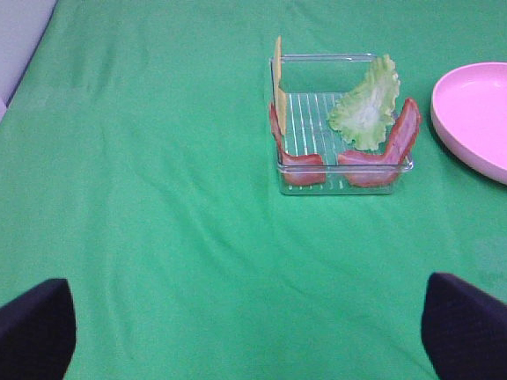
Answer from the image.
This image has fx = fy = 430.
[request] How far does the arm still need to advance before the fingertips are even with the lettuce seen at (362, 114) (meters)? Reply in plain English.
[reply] Roughly 0.417 m ahead of the tips.
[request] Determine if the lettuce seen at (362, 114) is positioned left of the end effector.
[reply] No.
